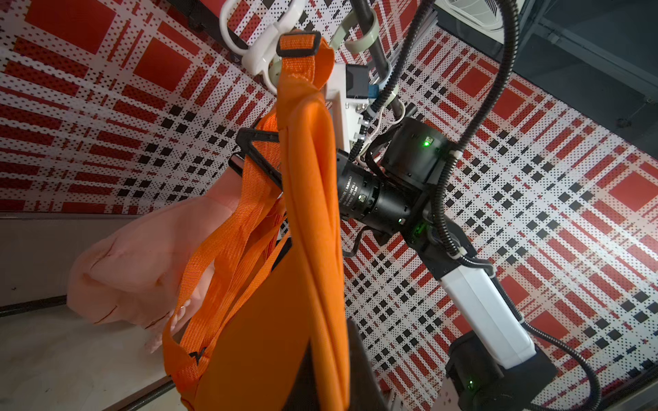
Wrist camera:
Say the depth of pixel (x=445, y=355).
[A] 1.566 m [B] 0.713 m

B

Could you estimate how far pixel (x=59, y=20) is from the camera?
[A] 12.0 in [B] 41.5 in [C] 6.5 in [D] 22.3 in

A

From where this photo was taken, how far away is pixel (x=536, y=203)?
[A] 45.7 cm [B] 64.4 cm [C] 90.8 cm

B

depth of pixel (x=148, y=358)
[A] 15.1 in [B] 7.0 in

A

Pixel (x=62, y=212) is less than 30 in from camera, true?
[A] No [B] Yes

B

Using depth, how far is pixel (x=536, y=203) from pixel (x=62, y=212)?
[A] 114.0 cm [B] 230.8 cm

A

